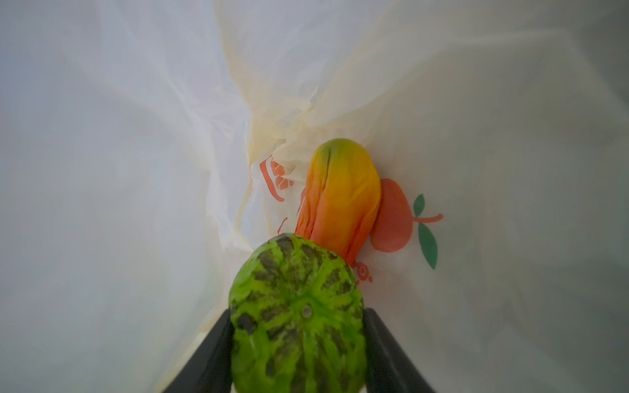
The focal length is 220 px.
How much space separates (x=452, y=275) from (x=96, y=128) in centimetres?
51.0

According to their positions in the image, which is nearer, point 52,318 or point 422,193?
point 422,193

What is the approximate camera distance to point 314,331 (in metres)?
0.074

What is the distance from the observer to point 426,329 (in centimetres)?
12.1

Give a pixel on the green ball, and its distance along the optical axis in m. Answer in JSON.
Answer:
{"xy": [296, 288], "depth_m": 0.081}

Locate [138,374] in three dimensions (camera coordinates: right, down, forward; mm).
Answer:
(-292, 299, 396)

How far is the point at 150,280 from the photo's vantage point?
1.362ft

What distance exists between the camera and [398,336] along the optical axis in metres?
0.137

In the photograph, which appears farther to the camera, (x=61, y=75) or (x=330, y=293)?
(x=61, y=75)

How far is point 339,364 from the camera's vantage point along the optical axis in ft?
0.233

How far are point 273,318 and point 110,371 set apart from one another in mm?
511

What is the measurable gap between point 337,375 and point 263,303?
0.031 metres

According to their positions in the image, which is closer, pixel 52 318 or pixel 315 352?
pixel 315 352

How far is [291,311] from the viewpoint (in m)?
0.076

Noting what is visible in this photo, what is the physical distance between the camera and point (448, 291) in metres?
0.109

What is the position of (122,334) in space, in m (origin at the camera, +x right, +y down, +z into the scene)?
(-0.320, 0.231, 0.395)

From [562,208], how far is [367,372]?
0.087 meters

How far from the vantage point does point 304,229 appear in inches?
5.13
